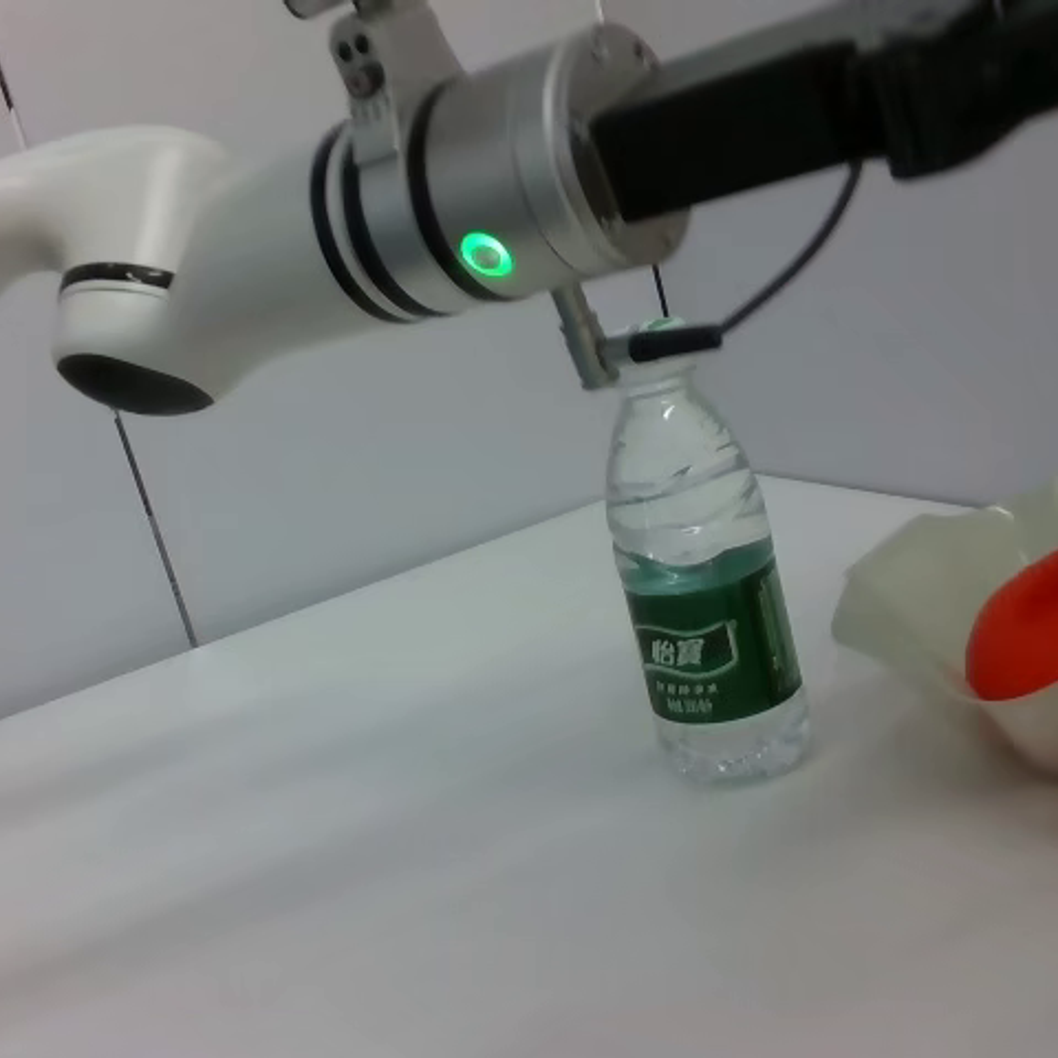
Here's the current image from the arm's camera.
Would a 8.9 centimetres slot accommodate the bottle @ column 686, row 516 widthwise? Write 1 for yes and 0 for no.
1
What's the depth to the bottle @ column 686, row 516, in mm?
491 millimetres from the camera.
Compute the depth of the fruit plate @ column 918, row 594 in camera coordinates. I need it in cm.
I'd estimate 55.5 centimetres.
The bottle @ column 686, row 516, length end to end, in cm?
It's 16.3 centimetres long.
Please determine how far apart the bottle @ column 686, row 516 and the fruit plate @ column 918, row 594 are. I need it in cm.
roughly 12.7 centimetres
